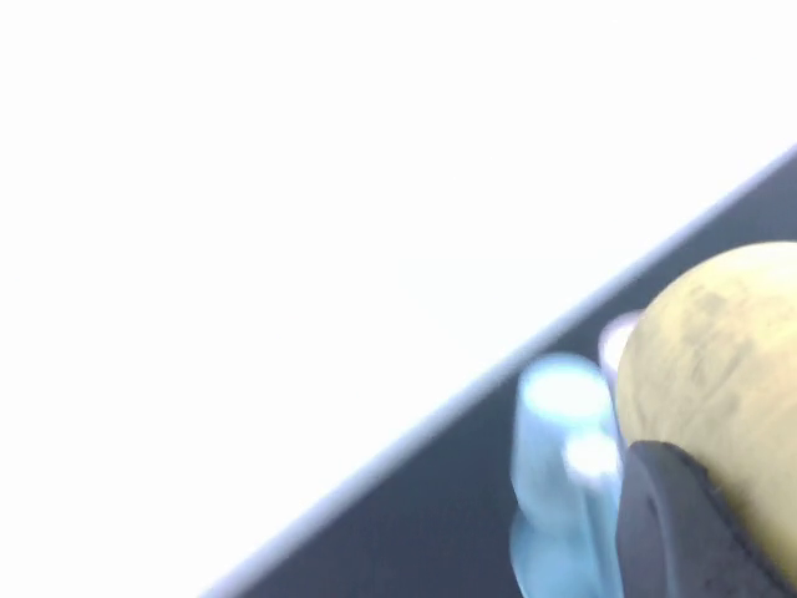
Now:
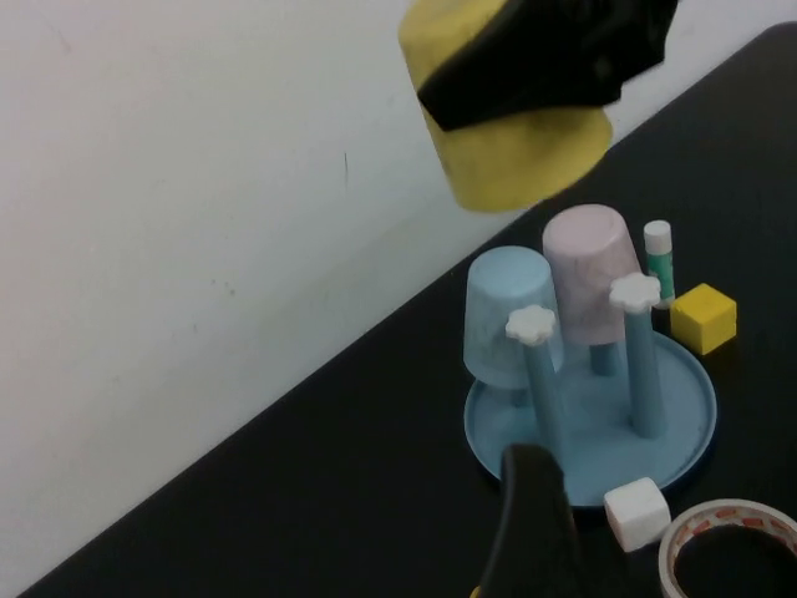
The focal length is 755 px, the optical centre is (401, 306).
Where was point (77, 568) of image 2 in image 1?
out of view
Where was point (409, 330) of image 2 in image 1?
[452, 448]
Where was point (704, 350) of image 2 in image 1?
hidden
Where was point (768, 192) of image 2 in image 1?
out of view
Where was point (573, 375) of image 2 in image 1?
hidden
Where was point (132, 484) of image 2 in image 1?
out of view
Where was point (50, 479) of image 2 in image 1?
out of view
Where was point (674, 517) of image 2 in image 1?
out of view
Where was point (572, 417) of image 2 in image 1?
hidden
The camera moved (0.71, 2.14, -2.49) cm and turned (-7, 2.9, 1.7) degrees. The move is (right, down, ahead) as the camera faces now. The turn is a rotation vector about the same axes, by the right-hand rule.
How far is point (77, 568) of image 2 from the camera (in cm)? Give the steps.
Same point in image 1: out of view, so can't triangulate
Depth ≈ 62.5 cm
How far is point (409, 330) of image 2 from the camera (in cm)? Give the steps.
Same point in image 1: (452, 448)
Lens distortion: small
With the camera's turn undone = (452, 448) rotated by (7, -2.9, -1.7) degrees = (416, 353)
Disparity in y = 353 − 330 = 23 px
Pixels from centre = 353 − 306 = 47 px
Depth = (focal length × move down − pixels from centre × move ahead) / disparity = (755 × 2.14 − 47 × (-2.49)) / 23 = (1615.7 − (-117.03)) / 23 = 1732.73 / 23 = 75.3 cm
